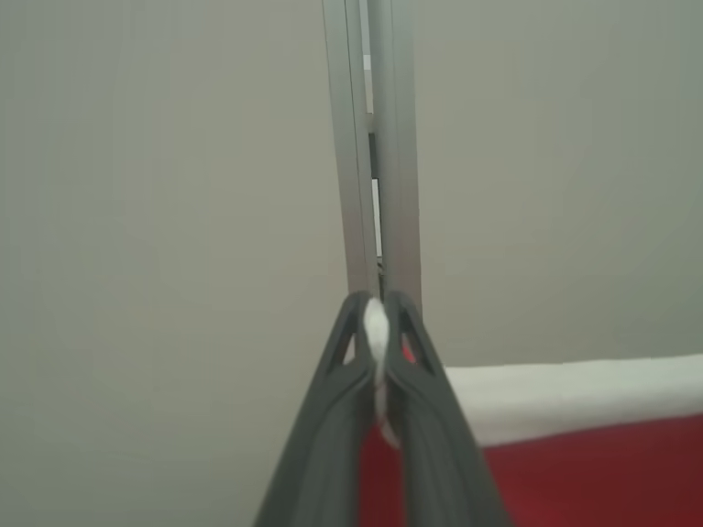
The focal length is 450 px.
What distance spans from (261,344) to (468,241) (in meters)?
0.226

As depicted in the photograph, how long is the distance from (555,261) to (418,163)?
20.0cm

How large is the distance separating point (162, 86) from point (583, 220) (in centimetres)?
42.9

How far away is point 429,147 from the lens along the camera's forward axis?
1.376 ft

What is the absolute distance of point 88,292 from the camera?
1.188ft

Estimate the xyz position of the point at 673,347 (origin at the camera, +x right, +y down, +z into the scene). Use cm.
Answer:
(43.4, 11.4, 56.5)

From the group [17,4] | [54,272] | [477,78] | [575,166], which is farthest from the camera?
[575,166]

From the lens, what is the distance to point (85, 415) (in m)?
0.383

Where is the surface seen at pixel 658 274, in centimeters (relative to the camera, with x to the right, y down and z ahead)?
(38.3, 1.4, 52.7)

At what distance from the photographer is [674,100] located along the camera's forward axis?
0.471 m

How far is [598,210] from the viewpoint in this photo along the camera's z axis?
483mm

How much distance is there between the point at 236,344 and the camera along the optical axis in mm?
405

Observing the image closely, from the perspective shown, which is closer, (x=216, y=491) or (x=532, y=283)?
(x=216, y=491)

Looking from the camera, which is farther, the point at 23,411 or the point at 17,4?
the point at 23,411

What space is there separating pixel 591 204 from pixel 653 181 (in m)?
0.090

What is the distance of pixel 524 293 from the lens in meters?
0.486

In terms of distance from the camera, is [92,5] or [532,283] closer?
[92,5]

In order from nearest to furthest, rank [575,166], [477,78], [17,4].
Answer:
[17,4], [477,78], [575,166]

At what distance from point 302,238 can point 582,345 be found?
0.368 m

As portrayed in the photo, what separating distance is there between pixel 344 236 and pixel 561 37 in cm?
28.7

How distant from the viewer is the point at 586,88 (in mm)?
443

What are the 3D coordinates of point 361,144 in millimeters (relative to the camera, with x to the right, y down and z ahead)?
(10, -106, 404)

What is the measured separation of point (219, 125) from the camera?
14.17 inches
